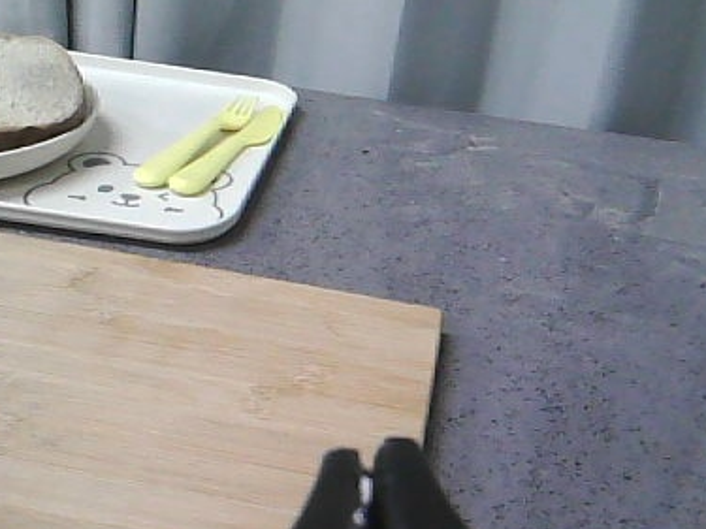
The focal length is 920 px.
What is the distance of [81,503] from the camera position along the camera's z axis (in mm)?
323

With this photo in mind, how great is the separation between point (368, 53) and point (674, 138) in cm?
26.4

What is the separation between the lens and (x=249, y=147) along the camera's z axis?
63.6cm

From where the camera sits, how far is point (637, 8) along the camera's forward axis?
71.8 centimetres

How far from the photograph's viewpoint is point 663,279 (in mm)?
544

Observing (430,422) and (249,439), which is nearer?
(249,439)

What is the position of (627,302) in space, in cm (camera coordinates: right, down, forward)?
(15.3, 2.1, 51.5)

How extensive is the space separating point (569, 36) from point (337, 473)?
692 millimetres

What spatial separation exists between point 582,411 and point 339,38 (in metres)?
0.451

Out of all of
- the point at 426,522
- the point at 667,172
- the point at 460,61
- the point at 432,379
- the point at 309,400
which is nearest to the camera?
the point at 426,522

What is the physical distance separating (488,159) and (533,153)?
0.134ft

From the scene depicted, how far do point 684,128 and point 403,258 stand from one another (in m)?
0.355

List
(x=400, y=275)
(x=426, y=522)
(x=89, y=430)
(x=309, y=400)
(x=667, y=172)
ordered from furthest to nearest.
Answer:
(x=667, y=172)
(x=400, y=275)
(x=309, y=400)
(x=89, y=430)
(x=426, y=522)

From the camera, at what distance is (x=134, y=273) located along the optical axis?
45.5 centimetres

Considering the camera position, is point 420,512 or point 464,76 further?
point 464,76

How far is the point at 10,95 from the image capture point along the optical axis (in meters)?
0.559

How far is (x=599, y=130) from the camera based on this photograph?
0.765 metres

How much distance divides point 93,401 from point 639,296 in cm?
30.8

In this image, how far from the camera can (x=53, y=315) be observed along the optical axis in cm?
41.8

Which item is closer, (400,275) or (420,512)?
(420,512)

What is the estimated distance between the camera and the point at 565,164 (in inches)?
26.97

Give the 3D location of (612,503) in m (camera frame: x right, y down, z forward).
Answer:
(0.104, 0.096, 0.373)

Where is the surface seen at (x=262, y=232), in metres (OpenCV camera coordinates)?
(-0.053, -0.019, 0.545)
